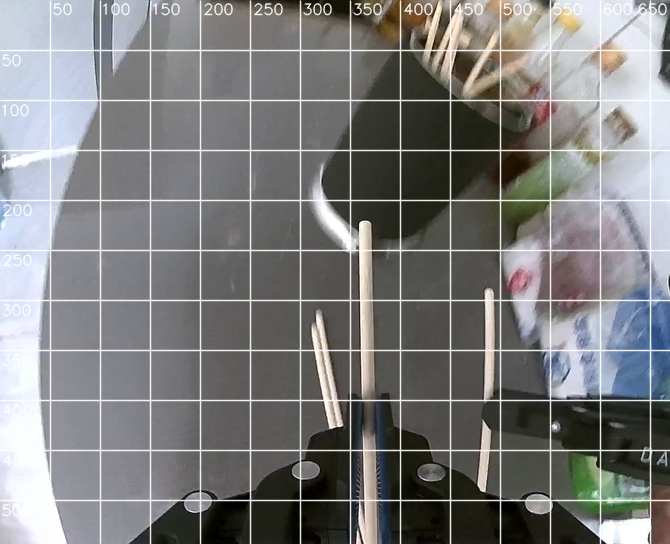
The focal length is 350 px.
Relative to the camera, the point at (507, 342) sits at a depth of 31.4 cm.
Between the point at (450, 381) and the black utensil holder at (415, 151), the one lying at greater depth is the point at (450, 381).
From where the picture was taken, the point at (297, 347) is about 24.3 cm away.
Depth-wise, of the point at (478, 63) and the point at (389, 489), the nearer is the point at (389, 489).
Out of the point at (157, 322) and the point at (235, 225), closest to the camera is the point at (157, 322).
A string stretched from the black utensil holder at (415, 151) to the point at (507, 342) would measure 22.3 cm.
